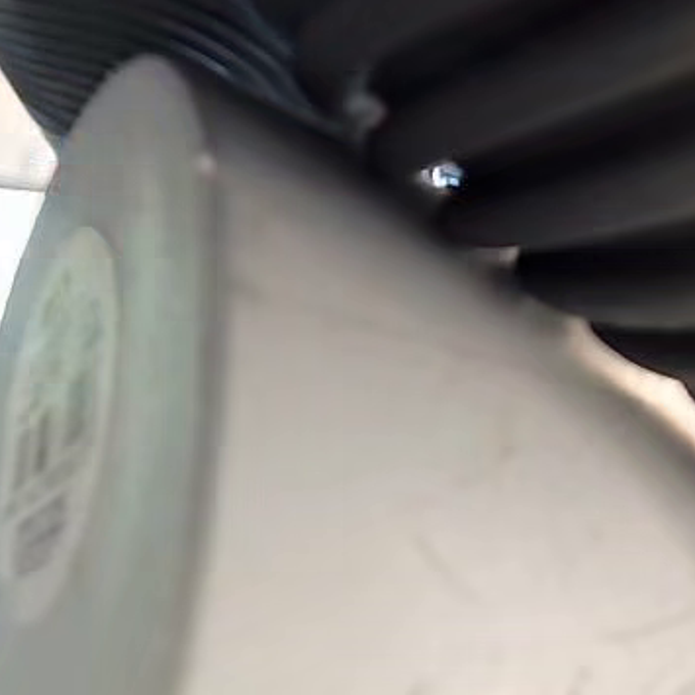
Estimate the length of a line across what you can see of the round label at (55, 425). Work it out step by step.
Actual size ≈ 4.4 cm
Opposite edges: (31, 619), (80, 228)
Size in pixels = √((80 - 31)² + (619 - 228)²) = 394 px
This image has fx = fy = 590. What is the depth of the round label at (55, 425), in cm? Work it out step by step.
Distance = focal length × actual size / size in pixels = 590 × 4.4 / 394 = 6.6 cm
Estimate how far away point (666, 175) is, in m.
0.05
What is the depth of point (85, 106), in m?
0.07
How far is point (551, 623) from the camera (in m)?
0.06
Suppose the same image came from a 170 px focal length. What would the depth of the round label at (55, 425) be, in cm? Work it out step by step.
Distance = focal length × actual size / size in pixels = 170 × 4.4 / 394 = 1.9 cm
